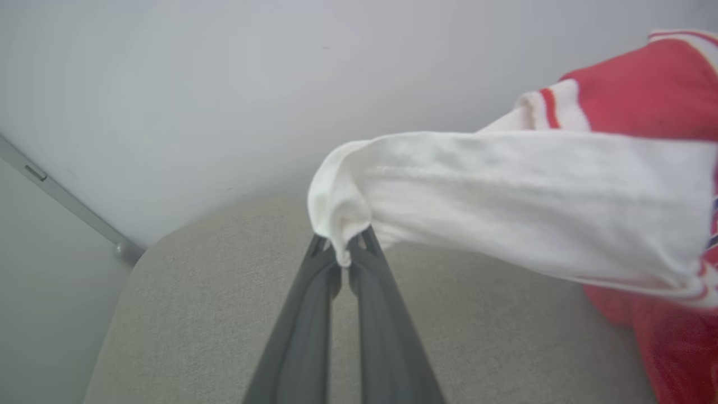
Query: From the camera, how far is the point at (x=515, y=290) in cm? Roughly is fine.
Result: 27 cm.
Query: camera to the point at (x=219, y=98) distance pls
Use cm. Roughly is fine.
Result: 46 cm.
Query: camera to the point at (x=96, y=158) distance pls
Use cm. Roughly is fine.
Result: 48 cm.
